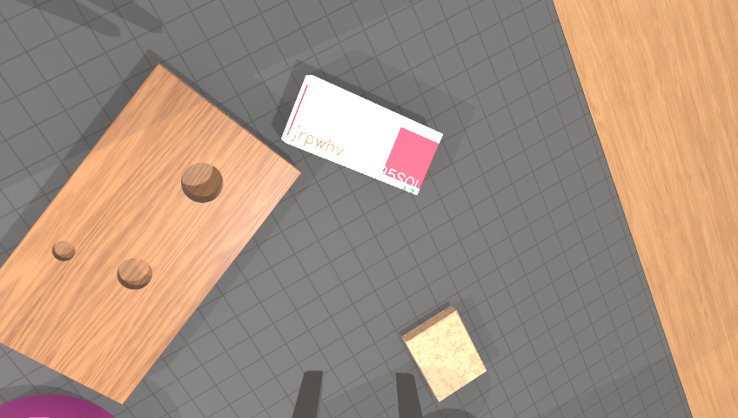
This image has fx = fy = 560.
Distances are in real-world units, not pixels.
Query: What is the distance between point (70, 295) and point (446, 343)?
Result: Around 233 millimetres.
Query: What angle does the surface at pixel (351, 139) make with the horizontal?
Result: Around 0 deg.
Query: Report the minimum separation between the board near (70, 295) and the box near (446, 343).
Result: Around 128 millimetres.
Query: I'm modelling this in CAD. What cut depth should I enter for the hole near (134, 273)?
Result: Around 7 millimetres.
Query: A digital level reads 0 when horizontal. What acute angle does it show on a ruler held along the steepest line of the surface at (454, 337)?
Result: Around 0 deg.
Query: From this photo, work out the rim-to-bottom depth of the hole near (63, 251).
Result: Around 6 millimetres.
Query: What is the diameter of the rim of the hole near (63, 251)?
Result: Around 11 millimetres.
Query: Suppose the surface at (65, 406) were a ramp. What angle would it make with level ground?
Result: Around 90 deg.
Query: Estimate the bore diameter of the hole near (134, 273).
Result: Around 18 millimetres.
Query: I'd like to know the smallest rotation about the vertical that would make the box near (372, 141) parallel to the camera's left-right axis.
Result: Around 24 deg.
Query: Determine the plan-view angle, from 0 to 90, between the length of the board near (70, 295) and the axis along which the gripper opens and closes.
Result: Around 52 deg.
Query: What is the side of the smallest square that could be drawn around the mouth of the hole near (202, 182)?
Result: Around 22 millimetres.
